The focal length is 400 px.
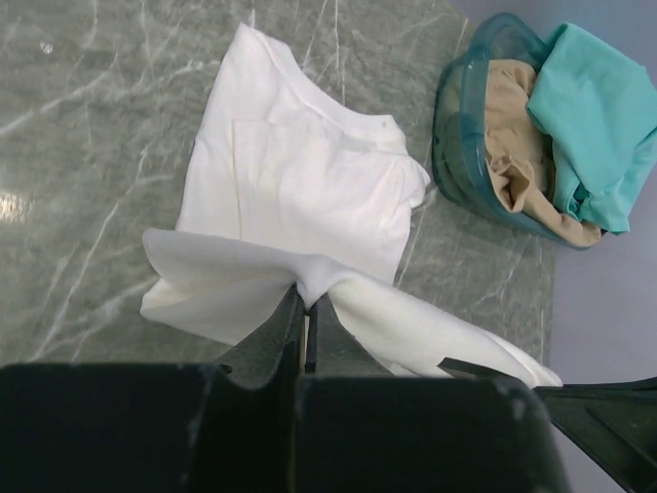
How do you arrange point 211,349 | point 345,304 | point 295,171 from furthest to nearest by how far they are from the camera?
point 295,171
point 211,349
point 345,304

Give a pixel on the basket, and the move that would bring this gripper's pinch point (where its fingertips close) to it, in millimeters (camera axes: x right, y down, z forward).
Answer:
(460,123), offset (152, -155, 289)

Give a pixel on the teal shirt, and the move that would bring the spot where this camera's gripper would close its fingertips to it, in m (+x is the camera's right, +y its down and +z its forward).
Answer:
(595, 114), offset (0.353, -0.191, 0.364)

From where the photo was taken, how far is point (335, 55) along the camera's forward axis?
0.41 meters

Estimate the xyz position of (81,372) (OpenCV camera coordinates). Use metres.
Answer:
(-0.021, 0.011, 0.034)

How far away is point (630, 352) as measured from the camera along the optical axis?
63.6 centimetres

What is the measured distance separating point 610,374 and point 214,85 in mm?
730

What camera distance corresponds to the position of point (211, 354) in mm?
330

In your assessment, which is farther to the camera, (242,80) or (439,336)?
(242,80)

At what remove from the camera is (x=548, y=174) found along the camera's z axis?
593 millimetres

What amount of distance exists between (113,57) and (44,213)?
0.12 m

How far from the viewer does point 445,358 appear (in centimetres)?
19.1

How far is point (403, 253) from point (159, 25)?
0.33m

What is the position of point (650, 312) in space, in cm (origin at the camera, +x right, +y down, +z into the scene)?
(51.0, 10.0, 62.6)

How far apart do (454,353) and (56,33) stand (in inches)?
12.62

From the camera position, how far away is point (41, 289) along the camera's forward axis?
260 millimetres

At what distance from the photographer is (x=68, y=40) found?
0.27 meters

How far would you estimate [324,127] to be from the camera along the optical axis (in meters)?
0.41

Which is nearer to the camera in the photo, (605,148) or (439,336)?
(439,336)
